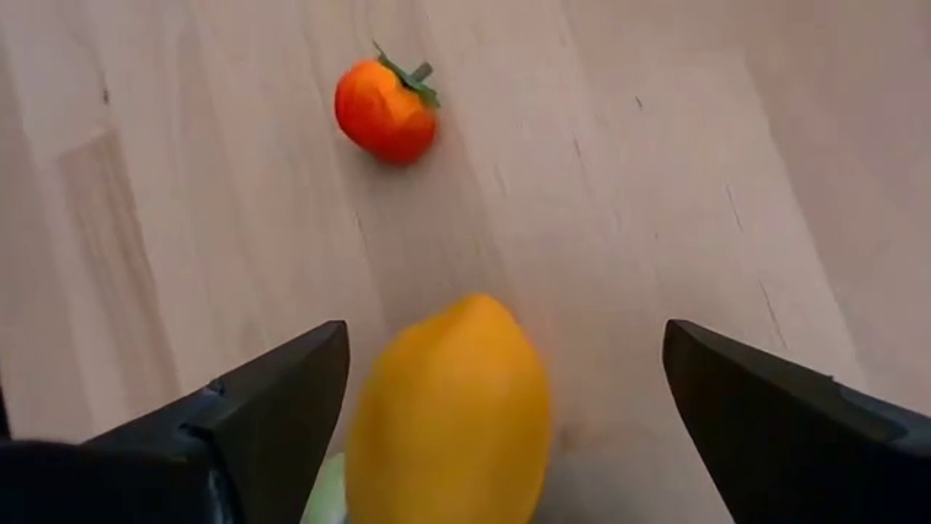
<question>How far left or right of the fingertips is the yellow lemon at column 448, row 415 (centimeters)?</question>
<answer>1.5 centimeters left.</answer>
